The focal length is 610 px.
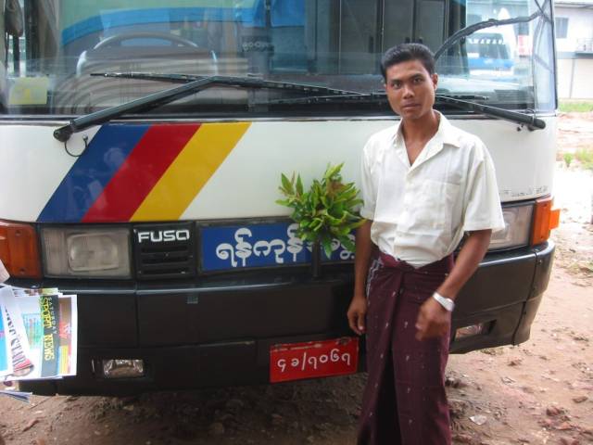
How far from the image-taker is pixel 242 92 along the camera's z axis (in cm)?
232

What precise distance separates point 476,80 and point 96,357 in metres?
2.00

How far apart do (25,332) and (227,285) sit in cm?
72

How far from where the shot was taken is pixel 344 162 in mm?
2404

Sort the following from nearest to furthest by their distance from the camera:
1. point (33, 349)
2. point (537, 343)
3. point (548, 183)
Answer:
point (33, 349) < point (548, 183) < point (537, 343)

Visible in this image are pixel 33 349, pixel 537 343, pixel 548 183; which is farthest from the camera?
pixel 537 343

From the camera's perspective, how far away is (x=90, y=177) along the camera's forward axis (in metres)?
2.19

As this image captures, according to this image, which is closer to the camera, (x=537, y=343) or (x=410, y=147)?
(x=410, y=147)

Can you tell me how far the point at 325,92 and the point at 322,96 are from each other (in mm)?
29

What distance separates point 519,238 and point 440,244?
2.72ft

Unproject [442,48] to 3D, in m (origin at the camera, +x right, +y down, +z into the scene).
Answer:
(0.64, -0.76, 2.68)

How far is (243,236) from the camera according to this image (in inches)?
93.3

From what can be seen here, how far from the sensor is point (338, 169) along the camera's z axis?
233 centimetres

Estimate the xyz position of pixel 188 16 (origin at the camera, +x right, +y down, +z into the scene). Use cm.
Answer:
(-42, -81, 241)

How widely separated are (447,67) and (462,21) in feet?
0.81

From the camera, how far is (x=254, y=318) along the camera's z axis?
2395 mm

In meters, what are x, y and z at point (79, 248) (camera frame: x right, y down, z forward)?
(-0.81, 0.10, 2.28)

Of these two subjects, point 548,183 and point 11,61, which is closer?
point 11,61

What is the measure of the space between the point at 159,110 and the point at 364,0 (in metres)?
1.04

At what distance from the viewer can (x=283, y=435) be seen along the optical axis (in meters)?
3.01

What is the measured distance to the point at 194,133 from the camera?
87.6 inches

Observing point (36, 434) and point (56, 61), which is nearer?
point (56, 61)

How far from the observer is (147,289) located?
2297mm
